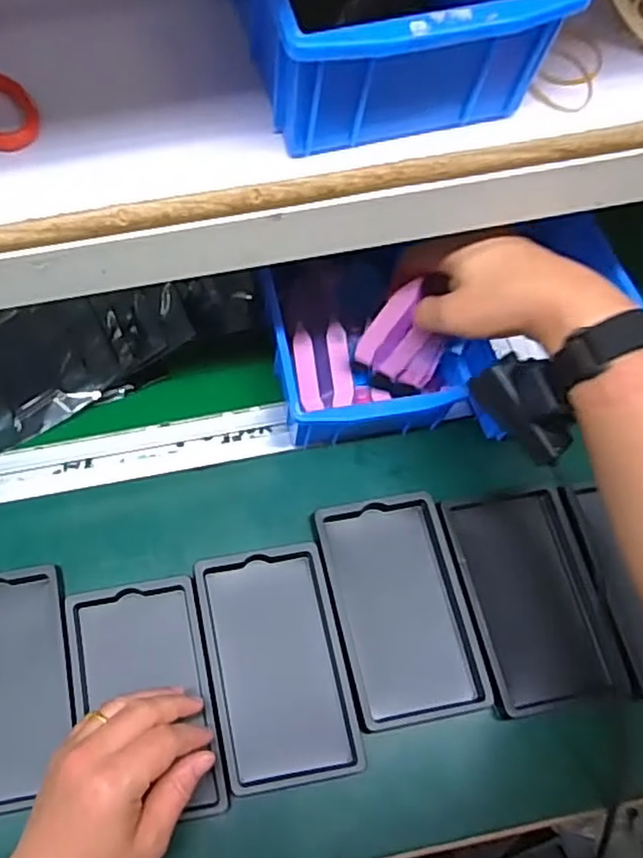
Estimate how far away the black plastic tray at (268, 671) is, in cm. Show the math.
Endpoints: (249, 554), (298, 781)
Physical size ≈ 16.5 cm
Size in the image = √((298 − 249)² + (781 − 554)²) = 232 px
Focal length ≈ 650 px
Depth = focal length × physical size ÷ size in the image = 650 × 16.5 ÷ 232 = 46.2 cm
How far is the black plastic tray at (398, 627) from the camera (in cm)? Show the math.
Endpoints: (371, 502), (426, 717)
Physical size ≈ 16.2 cm
Size in the image = √((426 − 371)² + (717 − 502)²) = 222 px
Depth = focal length × physical size ÷ size in the image = 650 × 16.2 ÷ 222 = 47.4 cm
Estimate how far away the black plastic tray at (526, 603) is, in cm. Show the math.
Endpoints: (505, 496), (568, 700)
Physical size ≈ 15.6 cm
Size in the image = √((568 − 505)² + (700 − 496)²) = 214 px
Depth = focal length × physical size ÷ size in the image = 650 × 15.6 ÷ 214 = 47.4 cm
